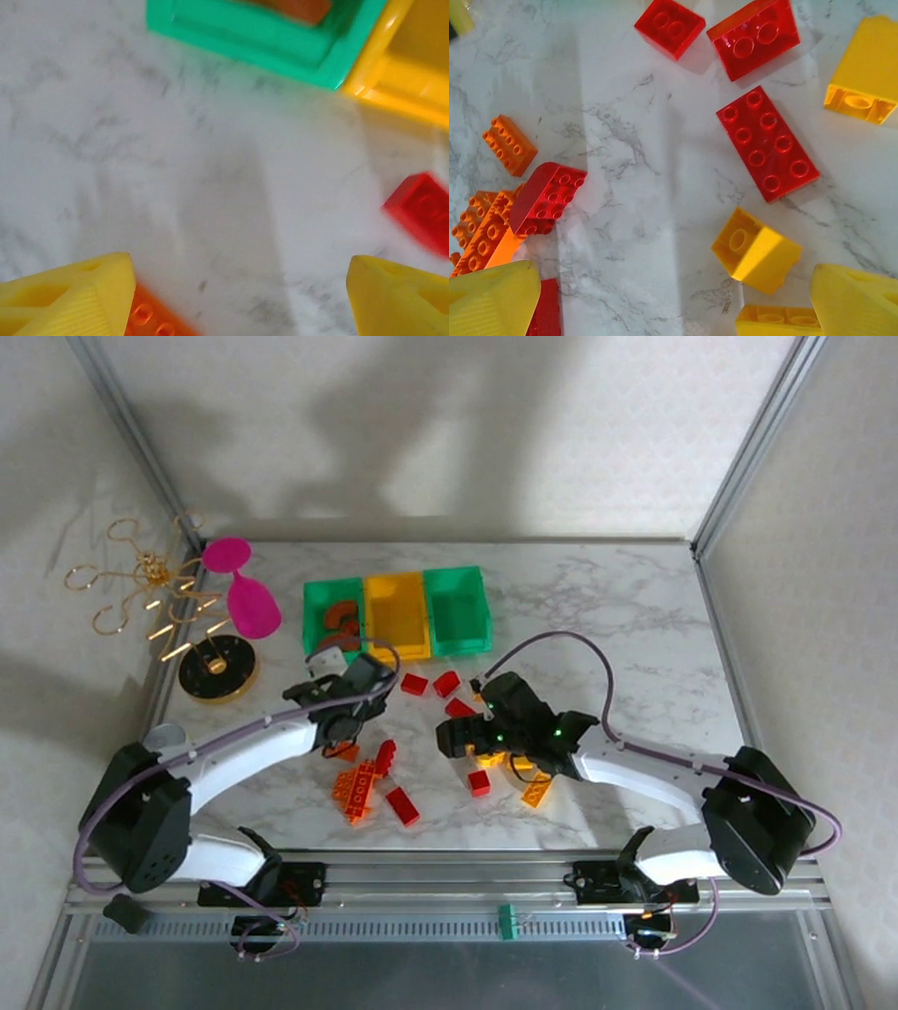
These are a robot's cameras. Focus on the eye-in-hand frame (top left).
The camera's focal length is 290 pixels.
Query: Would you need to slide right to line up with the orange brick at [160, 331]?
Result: no
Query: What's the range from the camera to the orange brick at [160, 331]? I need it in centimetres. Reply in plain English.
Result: Around 15.9 centimeters.
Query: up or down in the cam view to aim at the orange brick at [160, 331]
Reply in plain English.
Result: Needs to go down.
